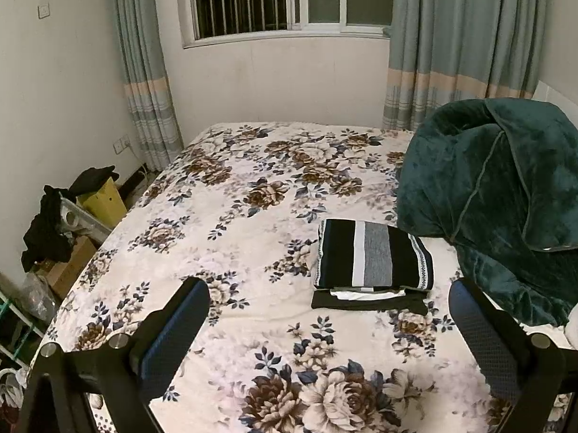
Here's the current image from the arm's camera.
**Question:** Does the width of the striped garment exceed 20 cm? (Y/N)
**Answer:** Y

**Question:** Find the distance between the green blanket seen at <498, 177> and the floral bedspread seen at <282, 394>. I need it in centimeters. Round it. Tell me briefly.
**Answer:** About 92 cm.

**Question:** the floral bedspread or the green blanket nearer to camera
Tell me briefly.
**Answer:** the floral bedspread

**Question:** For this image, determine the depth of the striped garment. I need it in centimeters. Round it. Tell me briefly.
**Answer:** 71 cm or so.

